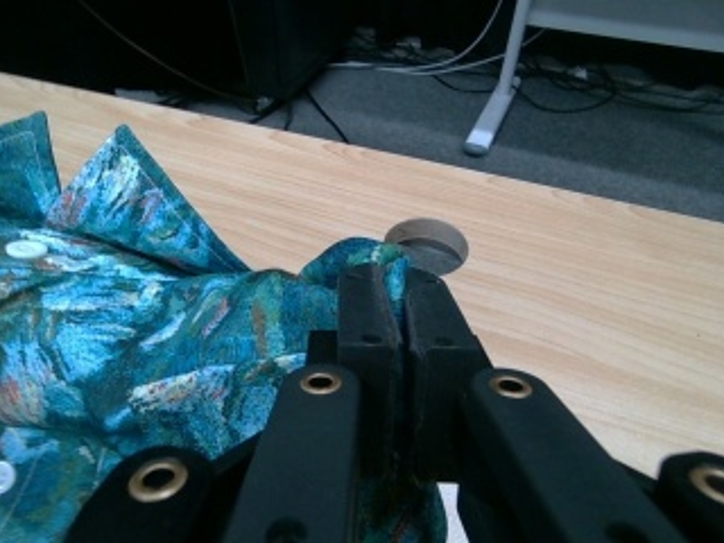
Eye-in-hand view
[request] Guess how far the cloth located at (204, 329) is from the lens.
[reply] 0.124m
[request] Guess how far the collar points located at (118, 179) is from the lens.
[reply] 0.169m
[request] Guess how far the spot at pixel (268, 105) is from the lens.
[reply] 1.565m
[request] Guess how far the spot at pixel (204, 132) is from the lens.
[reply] 0.384m
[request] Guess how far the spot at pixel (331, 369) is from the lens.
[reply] 0.072m
